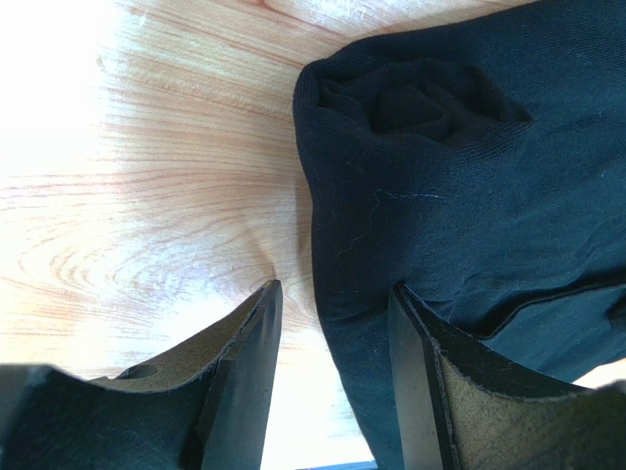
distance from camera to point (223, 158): 11.8 cm
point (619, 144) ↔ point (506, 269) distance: 6.3 cm
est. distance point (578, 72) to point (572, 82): 0.3 cm
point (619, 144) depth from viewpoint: 14.7 cm
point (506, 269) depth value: 17.5 cm
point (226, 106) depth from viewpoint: 10.8 cm
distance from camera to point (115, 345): 15.6 cm
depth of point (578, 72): 12.2 cm
